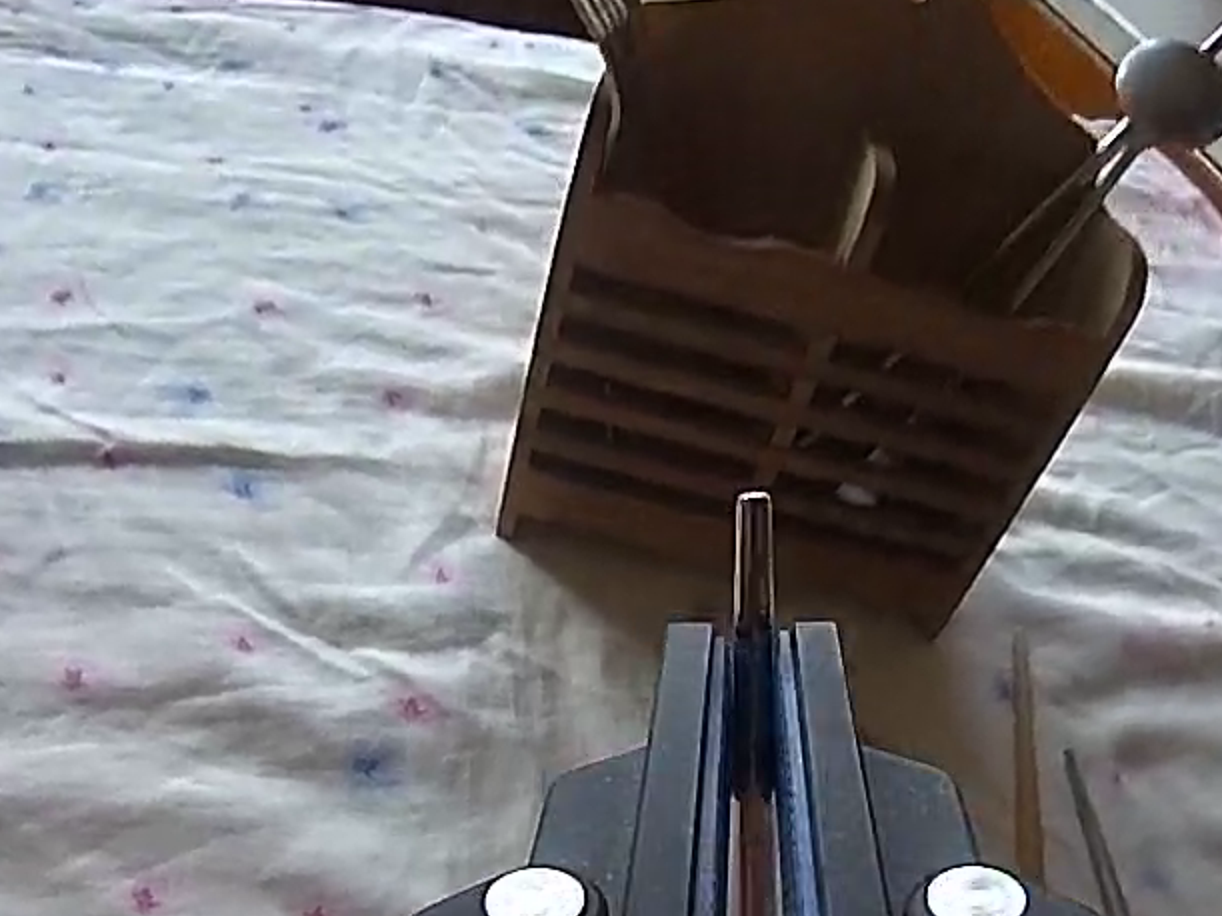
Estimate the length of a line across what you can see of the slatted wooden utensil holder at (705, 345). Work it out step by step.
Real span ~ 15.4 cm
Opposite edges: (567, 201), (1129, 324)
Span in pixels = sqrt((1129 - 567)**2 + (324 - 201)**2) = 575 px
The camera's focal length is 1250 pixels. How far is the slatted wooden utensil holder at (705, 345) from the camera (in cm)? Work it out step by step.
Distance = focal length * real span / span in pixels = 1250 * 15.4 / 575 = 33.5 cm
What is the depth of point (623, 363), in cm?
34.1
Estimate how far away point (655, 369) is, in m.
0.342
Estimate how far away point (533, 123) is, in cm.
58.5
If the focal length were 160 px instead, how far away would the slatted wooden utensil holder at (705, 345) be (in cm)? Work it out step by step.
Distance = focal length * real span / span in pixels = 160 * 15.4 / 575 = 4.3 cm
